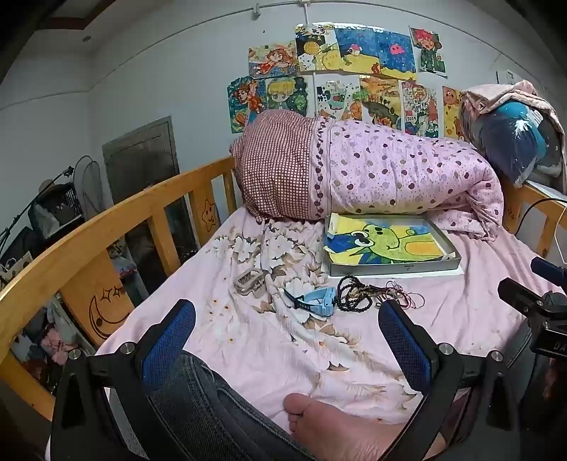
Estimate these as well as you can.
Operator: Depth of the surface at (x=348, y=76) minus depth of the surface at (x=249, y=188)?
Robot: Around 292 millimetres
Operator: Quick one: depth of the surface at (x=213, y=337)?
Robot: Around 328 millimetres
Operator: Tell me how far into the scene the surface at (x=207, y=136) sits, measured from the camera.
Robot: Around 1284 millimetres
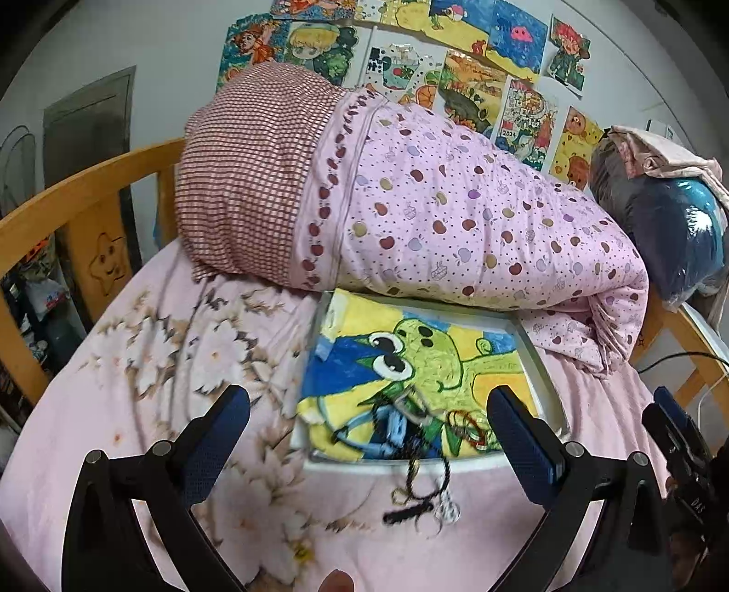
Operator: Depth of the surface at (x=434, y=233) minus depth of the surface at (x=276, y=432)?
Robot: Around 106 millimetres
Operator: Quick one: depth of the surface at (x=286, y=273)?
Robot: Around 407 millimetres
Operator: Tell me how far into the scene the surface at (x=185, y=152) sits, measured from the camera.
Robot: Around 352 millimetres
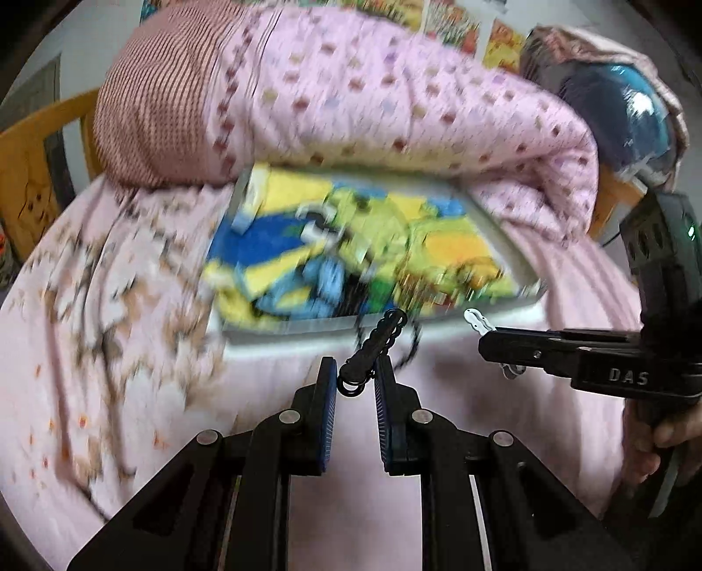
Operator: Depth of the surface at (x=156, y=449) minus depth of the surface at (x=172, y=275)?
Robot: Around -103 millimetres
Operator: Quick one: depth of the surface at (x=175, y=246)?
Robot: Around 256 millimetres
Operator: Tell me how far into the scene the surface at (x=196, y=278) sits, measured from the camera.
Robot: Around 224 millimetres
